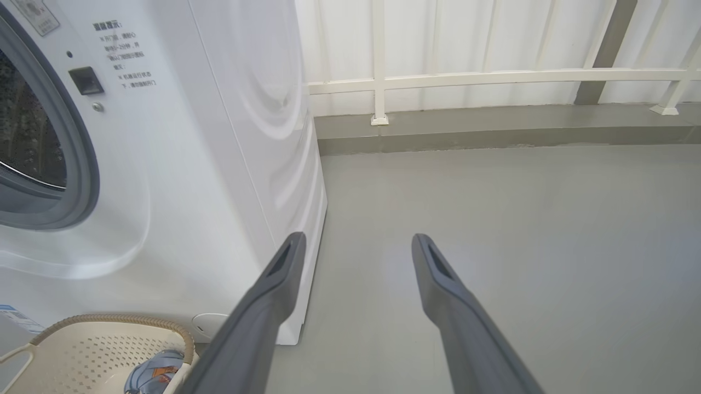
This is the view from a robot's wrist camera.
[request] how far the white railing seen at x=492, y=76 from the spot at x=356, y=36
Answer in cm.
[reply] Best guess: 50.1 centimeters.
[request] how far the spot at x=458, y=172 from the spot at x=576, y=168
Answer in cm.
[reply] Best guess: 36.6 centimeters.
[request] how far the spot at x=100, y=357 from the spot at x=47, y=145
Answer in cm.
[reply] Best guess: 36.3 centimeters.
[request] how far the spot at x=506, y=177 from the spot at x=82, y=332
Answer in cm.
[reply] Best guess: 104.2 centimeters.
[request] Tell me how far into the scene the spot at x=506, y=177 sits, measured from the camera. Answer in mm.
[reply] Roughly 837 millimeters from the viewpoint.
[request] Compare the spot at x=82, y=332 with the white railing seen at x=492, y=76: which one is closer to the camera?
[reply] The spot at x=82, y=332 is nearer.
